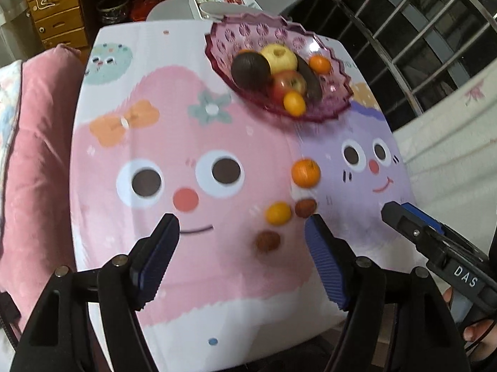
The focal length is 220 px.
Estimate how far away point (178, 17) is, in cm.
69.0
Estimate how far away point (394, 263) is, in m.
0.321
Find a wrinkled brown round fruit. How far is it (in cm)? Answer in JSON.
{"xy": [269, 240], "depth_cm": 26.1}
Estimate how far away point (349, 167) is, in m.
0.368
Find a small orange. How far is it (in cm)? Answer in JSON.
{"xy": [306, 173], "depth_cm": 29.9}
